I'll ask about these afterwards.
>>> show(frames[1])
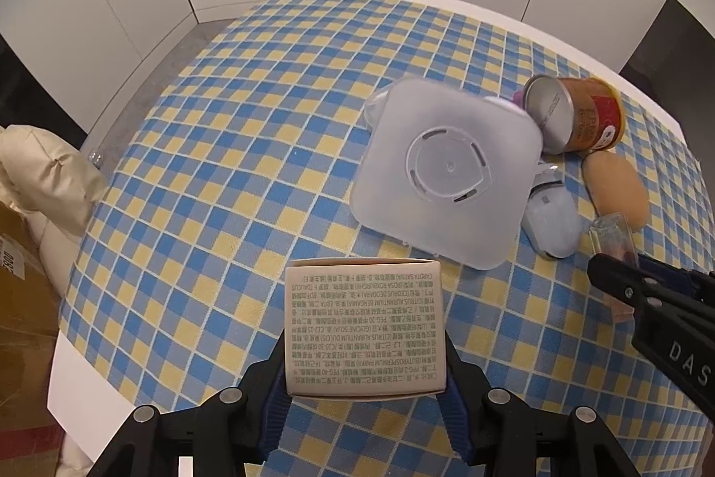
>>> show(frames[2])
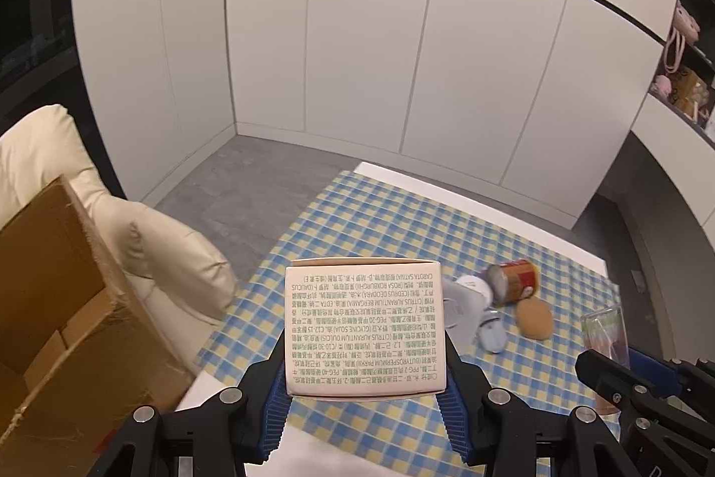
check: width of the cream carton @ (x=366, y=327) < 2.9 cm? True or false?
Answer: False
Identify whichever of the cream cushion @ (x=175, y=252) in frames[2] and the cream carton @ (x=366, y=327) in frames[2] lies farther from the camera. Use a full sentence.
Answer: Out of the cream cushion @ (x=175, y=252) in frames[2] and the cream carton @ (x=366, y=327) in frames[2], the one further from the camera is the cream cushion.
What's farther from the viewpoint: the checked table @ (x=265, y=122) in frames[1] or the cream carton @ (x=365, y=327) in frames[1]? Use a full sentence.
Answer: Of the checked table @ (x=265, y=122) in frames[1] and the cream carton @ (x=365, y=327) in frames[1], the camera is farther from the checked table.
